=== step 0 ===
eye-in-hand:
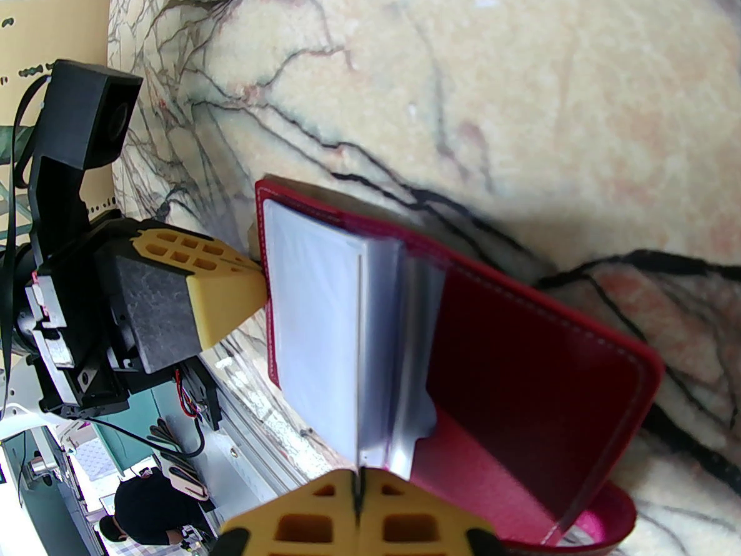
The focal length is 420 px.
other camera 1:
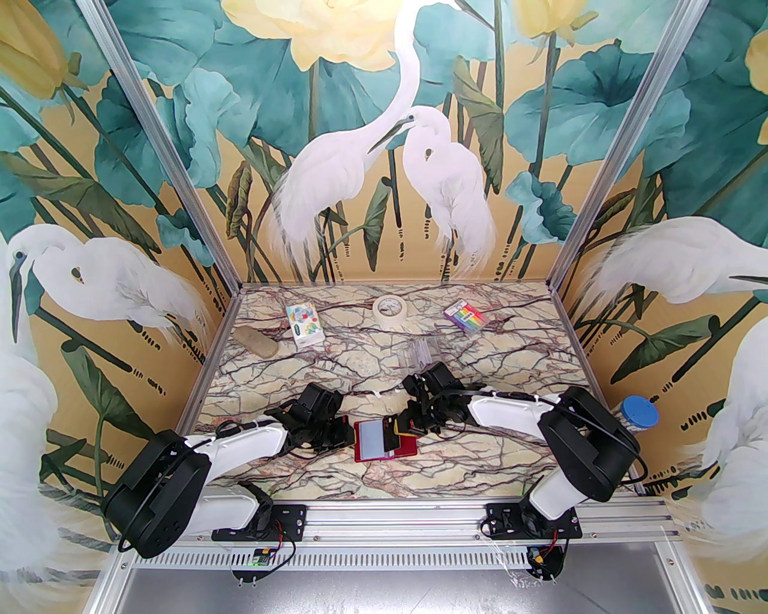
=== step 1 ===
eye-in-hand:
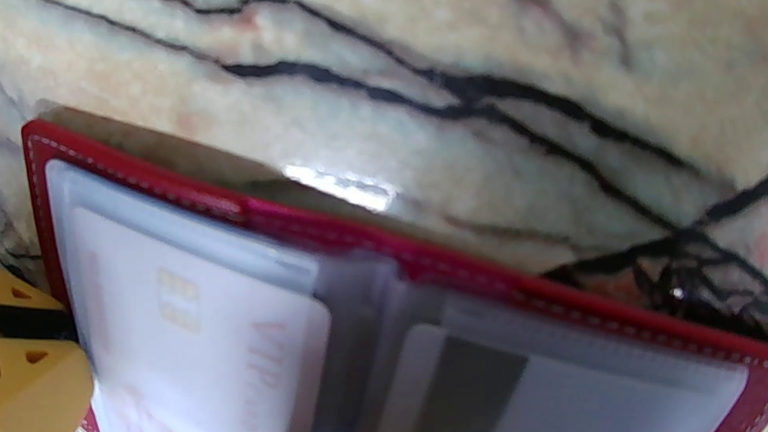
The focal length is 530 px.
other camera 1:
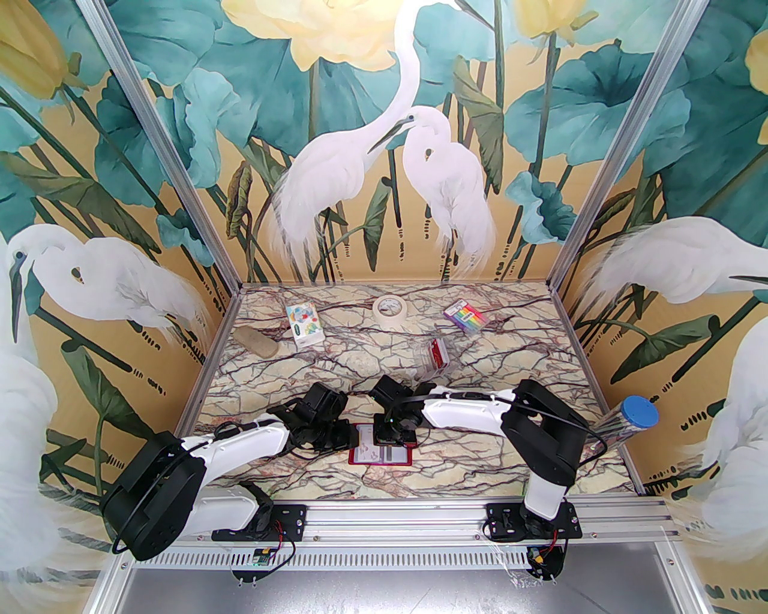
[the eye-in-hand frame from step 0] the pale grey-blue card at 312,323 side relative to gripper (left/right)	Left.
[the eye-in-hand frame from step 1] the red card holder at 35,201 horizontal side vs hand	Left.
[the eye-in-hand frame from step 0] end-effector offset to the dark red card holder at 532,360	4 centimetres to the right / 2 centimetres up / 1 centimetre forward.
